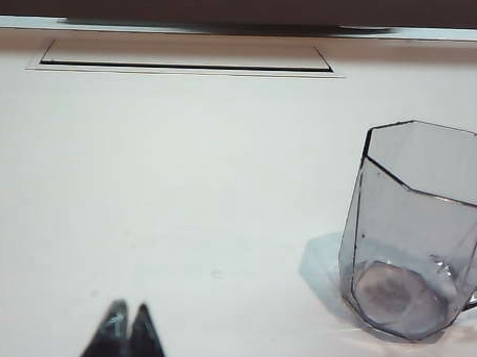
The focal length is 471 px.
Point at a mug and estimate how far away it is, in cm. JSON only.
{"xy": [424, 230], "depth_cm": 22.0}
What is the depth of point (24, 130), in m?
0.454
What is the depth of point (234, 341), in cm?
26.3
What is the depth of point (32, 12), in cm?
69.1
